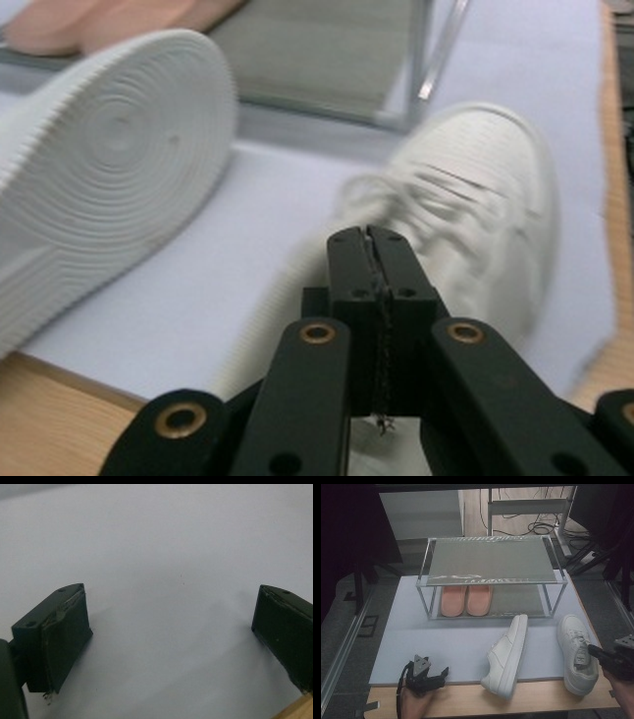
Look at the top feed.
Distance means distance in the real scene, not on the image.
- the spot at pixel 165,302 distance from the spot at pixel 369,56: 0.270 m
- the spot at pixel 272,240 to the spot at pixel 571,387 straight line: 0.183 m
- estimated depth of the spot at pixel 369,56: 0.379 m
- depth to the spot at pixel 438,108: 0.333 m
